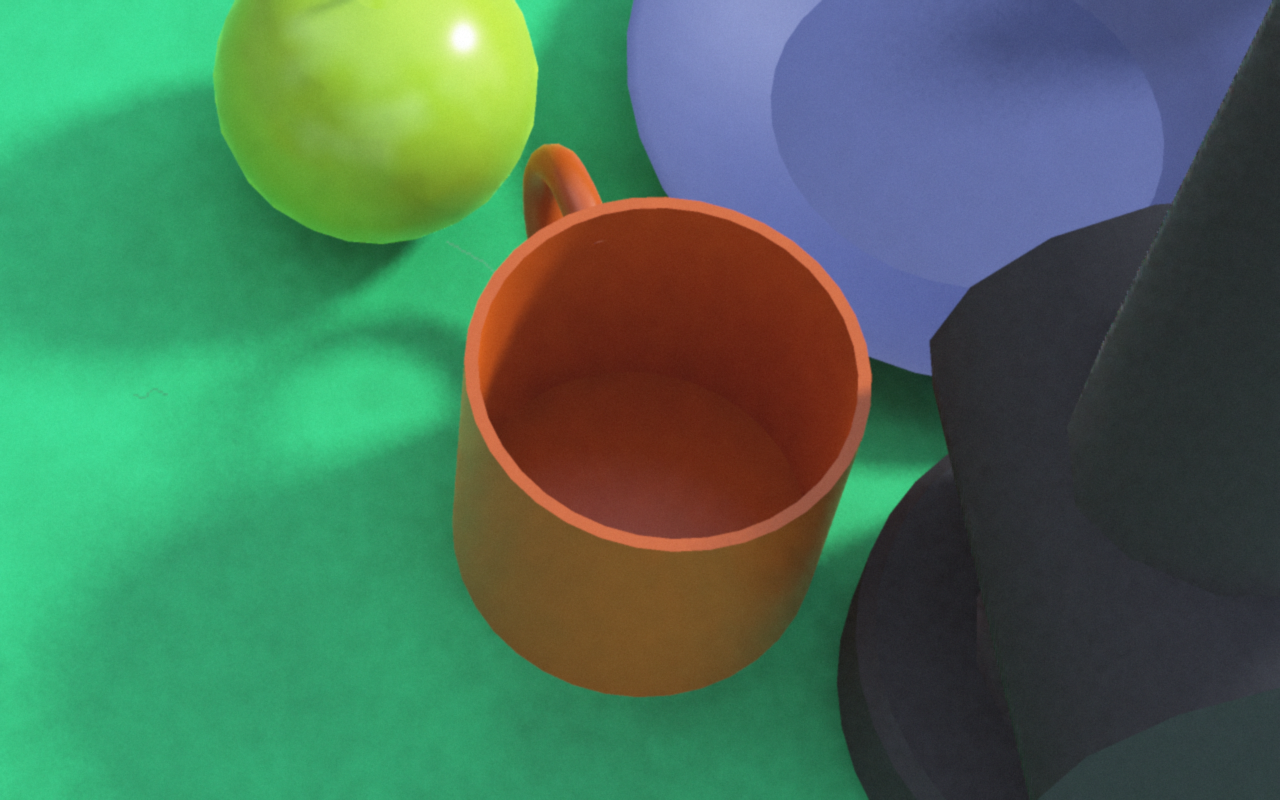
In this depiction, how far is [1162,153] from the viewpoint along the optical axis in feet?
2.351

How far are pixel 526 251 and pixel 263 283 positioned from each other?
0.109 metres

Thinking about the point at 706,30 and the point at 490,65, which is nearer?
the point at 490,65

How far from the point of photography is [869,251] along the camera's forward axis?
69.1 centimetres

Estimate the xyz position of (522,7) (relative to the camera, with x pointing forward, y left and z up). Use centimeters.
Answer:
(72.5, 3.3, 11.0)

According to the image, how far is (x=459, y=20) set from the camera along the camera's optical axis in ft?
2.072

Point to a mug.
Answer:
(650, 433)

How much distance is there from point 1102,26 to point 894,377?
0.439 ft

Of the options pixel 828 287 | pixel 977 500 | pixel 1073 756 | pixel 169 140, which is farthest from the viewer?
pixel 169 140

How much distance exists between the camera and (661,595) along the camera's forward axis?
0.576 metres

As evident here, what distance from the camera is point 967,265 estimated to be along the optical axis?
692mm

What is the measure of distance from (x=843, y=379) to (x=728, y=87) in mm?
137

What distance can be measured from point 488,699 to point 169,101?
19.3 cm

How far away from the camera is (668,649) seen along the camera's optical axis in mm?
602

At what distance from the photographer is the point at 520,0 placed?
2.383ft

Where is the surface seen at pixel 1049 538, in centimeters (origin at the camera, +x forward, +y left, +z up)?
(52.4, -8.3, -2.8)

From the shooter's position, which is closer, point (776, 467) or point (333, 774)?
point (333, 774)

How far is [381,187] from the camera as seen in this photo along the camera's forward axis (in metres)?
0.633
